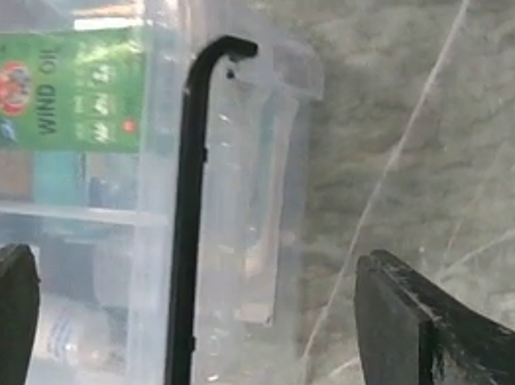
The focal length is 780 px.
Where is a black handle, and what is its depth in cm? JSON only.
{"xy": [185, 234], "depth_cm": 19.5}
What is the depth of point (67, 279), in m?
0.207
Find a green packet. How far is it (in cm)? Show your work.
Pixel: (59, 89)
Opposite edges: (64, 32), (64, 150)
Size in the image = 150 − 32 = 118 px
True size ≈ 3.2 cm
Depth = focal length × true size ÷ size in the image = 780 × 3.2 ÷ 118 = 21.2 cm
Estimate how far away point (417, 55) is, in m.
0.298
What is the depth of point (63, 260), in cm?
20.8
